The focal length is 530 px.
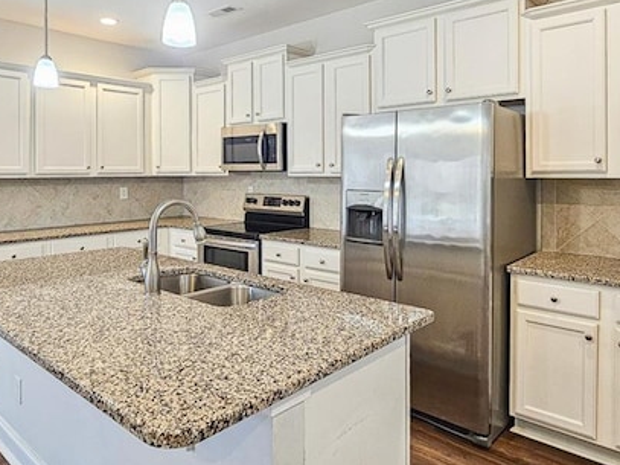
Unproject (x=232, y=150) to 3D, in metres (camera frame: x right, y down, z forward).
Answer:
(-0.67, -0.69, 4.45)

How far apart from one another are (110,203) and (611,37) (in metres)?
4.11

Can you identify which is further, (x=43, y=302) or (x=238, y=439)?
(x=43, y=302)

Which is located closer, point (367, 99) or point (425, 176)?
point (425, 176)

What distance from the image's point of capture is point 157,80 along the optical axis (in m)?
4.89

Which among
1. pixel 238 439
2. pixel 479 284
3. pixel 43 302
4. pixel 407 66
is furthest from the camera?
pixel 407 66

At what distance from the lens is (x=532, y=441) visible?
2768 millimetres

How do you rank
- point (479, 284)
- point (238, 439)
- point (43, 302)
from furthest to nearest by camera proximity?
point (479, 284)
point (43, 302)
point (238, 439)

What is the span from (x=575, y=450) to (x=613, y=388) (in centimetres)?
41

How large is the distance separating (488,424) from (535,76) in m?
1.78

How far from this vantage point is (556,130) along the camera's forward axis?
2803 mm

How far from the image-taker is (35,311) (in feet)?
5.41

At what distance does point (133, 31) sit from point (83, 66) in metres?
0.59

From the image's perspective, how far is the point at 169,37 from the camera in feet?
6.35

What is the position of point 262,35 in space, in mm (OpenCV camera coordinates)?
(-433, -1750, 4750)

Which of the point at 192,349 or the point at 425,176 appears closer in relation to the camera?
the point at 192,349

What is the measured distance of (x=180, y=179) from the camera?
18.3 ft

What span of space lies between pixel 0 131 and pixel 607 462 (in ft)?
14.3

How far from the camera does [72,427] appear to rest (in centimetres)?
193

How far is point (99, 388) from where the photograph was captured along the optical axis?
1079mm

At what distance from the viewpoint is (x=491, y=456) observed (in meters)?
2.60

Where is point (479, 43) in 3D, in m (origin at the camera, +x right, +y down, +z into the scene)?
(0.91, -1.02, 2.98)

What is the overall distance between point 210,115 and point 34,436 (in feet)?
10.5
